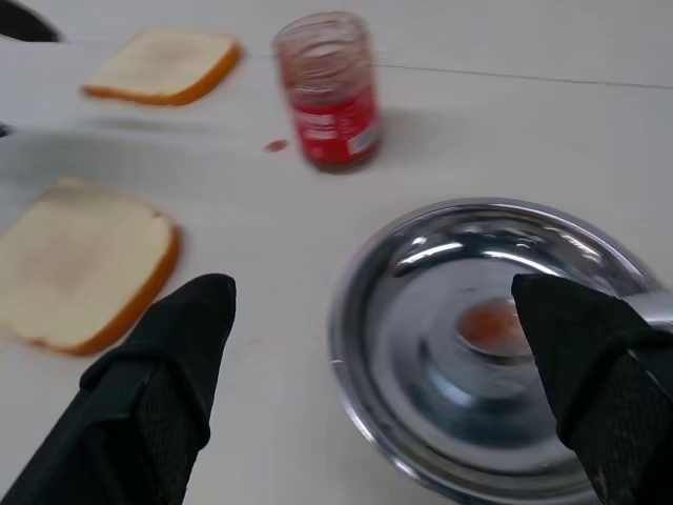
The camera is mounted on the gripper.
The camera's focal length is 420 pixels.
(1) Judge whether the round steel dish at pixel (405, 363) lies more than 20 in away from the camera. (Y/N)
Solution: N.
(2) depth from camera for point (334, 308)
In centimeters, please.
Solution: About 20 cm.
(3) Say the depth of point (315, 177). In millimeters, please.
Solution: About 282 mm.
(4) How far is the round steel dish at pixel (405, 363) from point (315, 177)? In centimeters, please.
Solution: About 14 cm.
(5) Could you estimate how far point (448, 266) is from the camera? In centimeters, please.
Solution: About 22 cm.
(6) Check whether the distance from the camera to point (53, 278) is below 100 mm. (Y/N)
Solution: N.
